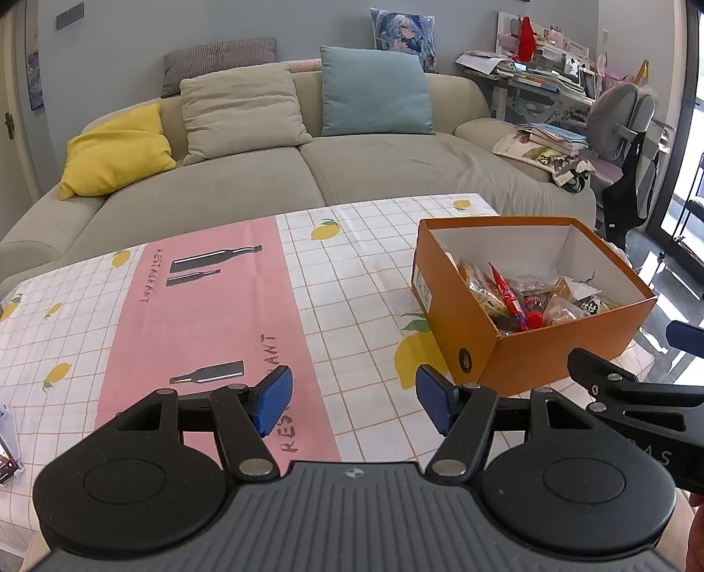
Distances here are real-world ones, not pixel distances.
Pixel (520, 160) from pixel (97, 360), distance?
1280 mm.
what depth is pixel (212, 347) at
384 mm.
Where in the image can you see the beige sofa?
(307, 176)
